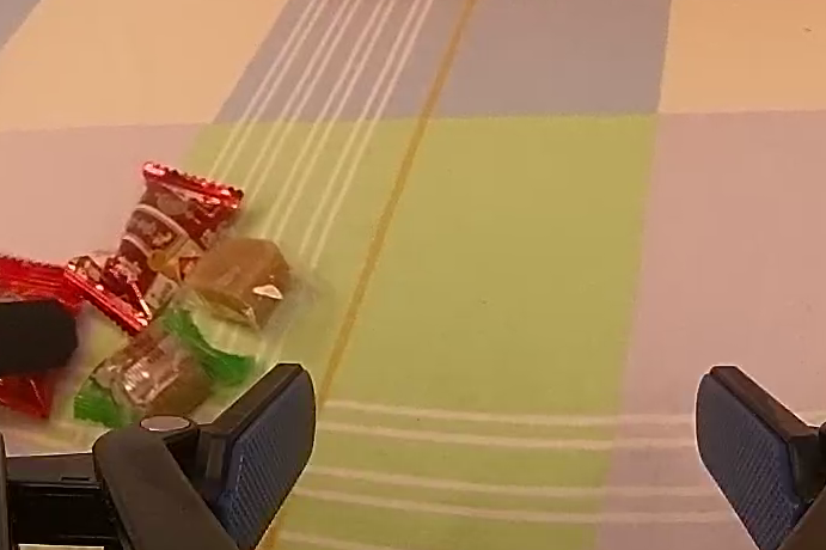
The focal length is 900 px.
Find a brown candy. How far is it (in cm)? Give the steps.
Pixel: (239, 277)
Endpoints: (224, 316), (254, 239)
Apparent size = sqrt((254 - 224)**2 + (316 - 239)**2) = 83 px
Real size ~ 2.2 cm
Distance from the camera = focal length * real size / apparent size = 900 * 2.2 / 83 = 23.9 cm
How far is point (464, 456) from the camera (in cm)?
19.4
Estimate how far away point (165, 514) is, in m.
0.07
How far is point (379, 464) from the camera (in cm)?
19.6
